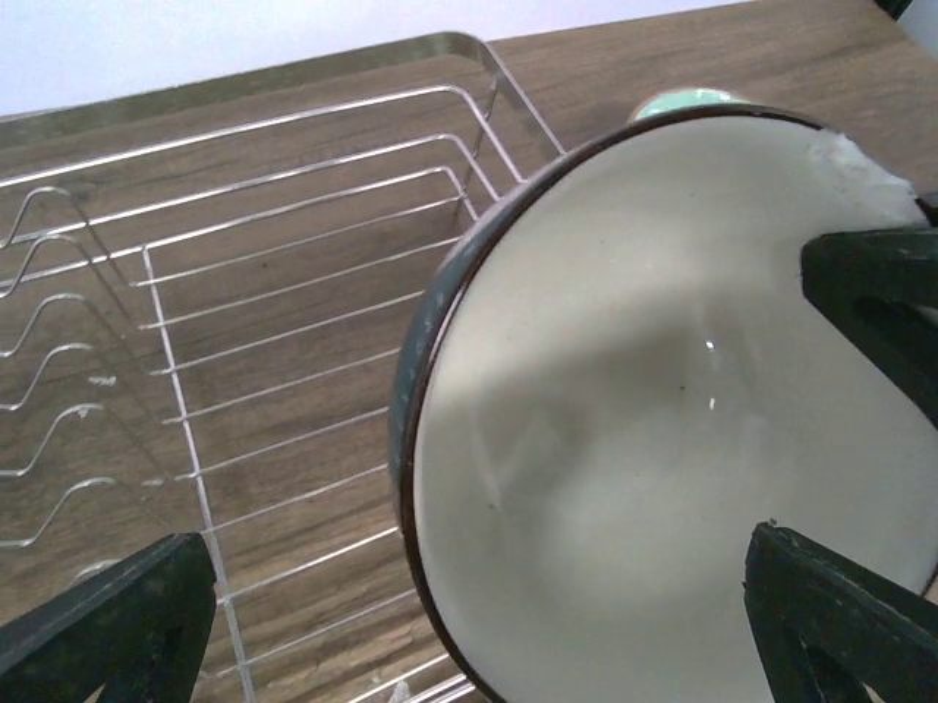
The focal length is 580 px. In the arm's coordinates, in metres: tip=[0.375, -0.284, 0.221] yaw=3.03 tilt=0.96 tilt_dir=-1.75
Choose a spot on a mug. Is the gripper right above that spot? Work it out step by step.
Mug: at (626, 391)
Spot straight below the gripper: (466, 588)
Gap right in the image ~ 0.044 m
Gap up in the image ~ 0.050 m
Image right, in the arm's axes = (cos(yaw), sin(yaw)) = (cos(3.03), sin(3.03)) = (-0.994, 0.111)
Image up, in the arm's axes = (-sin(yaw), cos(yaw)) = (-0.111, -0.994)
Move = gap right * image right + gap up * image up = 0.044 * (-0.994, 0.111) + 0.050 * (-0.111, -0.994) = (-0.049, -0.045) m
New position = tip + move = (0.375, -0.284) + (-0.049, -0.045) = (0.326, -0.329) m
Distance to move = sqrt((-0.049)**2 + (-0.045)**2) = 0.067 m
Lined up (within 0.02 m)? 0.067 >= 0.02, so no
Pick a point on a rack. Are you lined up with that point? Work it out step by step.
Rack: at (210, 289)
Spot straight below the gripper: (466, 588)
Gap right in the image ~ -0.147 m
Gap up in the image ~ 0.196 m
Image right, in the arm's axes = (cos(yaw), sin(yaw)) = (cos(3.03), sin(3.03)) = (-0.994, 0.111)
Image up, in the arm's axes = (-sin(yaw), cos(yaw)) = (-0.111, -0.994)
Move = gap right * image right + gap up * image up = -0.147 * (-0.994, 0.111) + 0.196 * (-0.111, -0.994) = (0.124, -0.211) m
New position = tip + move = (0.375, -0.284) + (0.124, -0.211) = (0.499, -0.495) m
Distance to move = sqrt(0.124**2 + (-0.211)**2) = 0.245 m
Lined up (within 0.02 m)? 0.245 >= 0.02, so no
